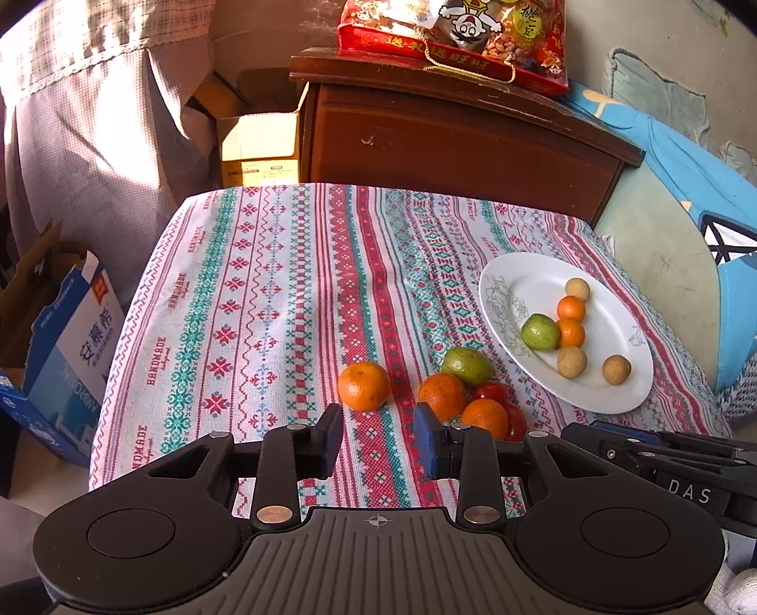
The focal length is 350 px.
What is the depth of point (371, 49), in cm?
47.0
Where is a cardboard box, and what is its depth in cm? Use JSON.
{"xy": [259, 146], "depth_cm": 46.3}
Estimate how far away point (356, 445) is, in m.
0.207
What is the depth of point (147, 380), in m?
0.202
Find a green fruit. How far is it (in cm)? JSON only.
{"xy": [466, 364], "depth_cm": 23.8}
